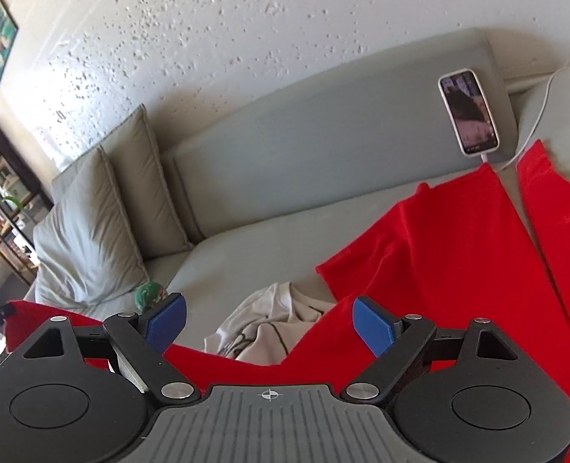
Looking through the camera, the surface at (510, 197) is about 16.9 in away.
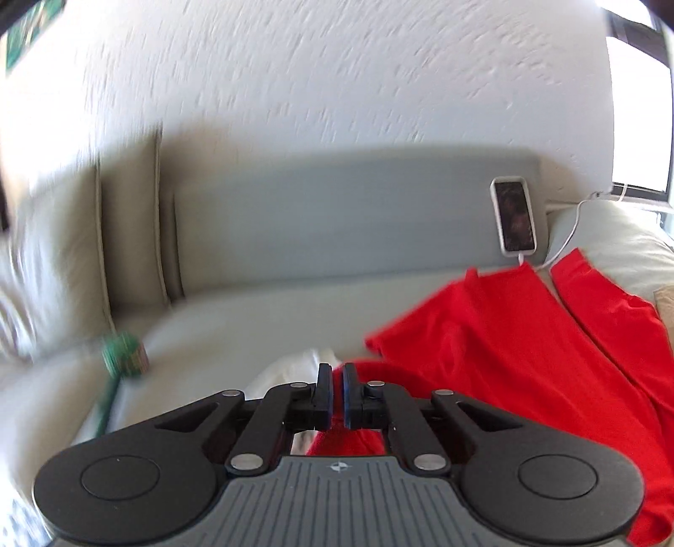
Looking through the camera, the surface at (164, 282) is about 27.3 in away.
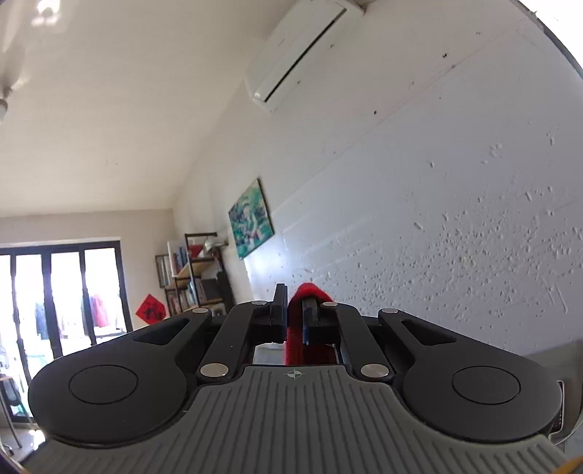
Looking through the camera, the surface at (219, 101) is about 80.3 in away.
